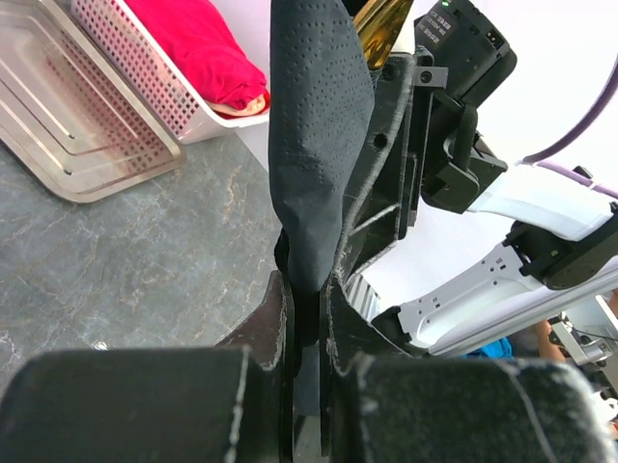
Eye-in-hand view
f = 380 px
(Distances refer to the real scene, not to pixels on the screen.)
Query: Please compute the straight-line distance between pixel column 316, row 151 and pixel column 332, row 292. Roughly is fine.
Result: That's roughly 4 centimeters.
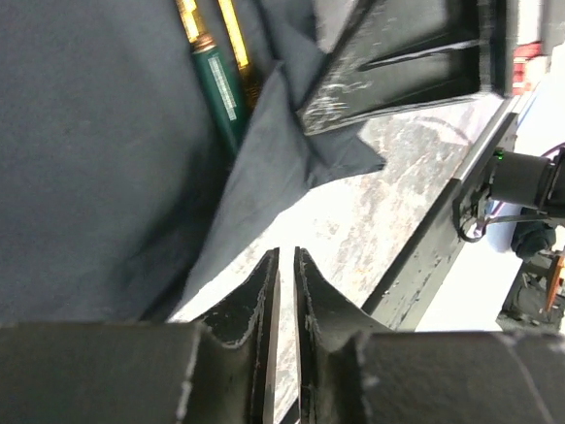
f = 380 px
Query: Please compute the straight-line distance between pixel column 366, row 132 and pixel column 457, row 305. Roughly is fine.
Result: That's roughly 41 centimeters.
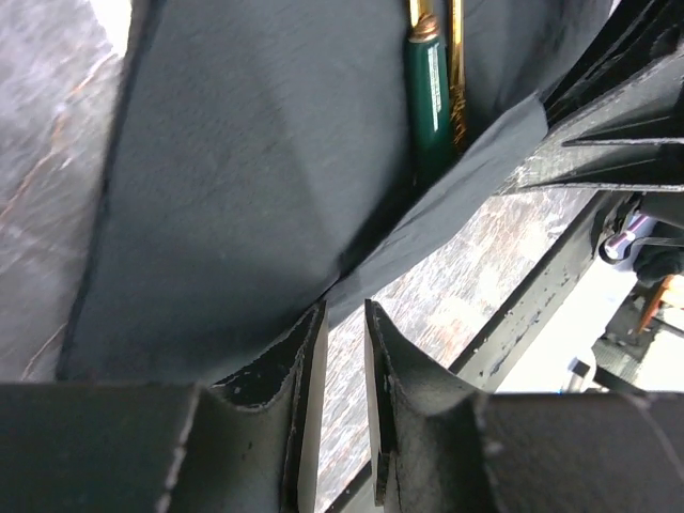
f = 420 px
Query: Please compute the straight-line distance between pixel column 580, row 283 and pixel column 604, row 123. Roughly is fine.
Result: That's roughly 36 centimeters.
